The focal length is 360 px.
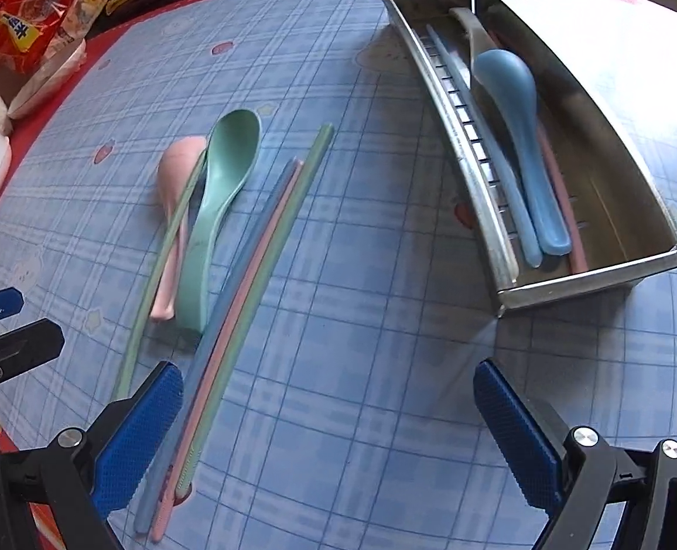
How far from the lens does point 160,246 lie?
206mm

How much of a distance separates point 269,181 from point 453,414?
0.527ft

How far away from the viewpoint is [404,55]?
235 millimetres

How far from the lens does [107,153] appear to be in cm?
27.2

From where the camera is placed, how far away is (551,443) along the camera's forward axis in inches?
2.61

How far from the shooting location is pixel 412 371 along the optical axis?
0.483 feet

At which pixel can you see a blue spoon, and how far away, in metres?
(509, 92), 0.167 metres

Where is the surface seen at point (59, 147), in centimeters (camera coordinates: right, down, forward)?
(-33.2, -14.9, 31.4)

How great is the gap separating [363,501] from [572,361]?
0.351 feet

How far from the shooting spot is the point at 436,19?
0.251 metres

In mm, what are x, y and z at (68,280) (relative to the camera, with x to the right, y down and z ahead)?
(-202, 7, 215)

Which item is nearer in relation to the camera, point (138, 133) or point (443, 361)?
point (443, 361)

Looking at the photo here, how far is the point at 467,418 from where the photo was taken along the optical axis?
13.4 cm

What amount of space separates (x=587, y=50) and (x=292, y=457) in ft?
1.185

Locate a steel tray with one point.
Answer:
(591,279)

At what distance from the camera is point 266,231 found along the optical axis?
0.191m

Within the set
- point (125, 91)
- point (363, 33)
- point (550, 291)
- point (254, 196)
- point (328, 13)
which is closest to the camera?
point (550, 291)

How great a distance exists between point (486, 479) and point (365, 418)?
0.059m

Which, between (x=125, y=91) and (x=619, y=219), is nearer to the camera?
(x=619, y=219)
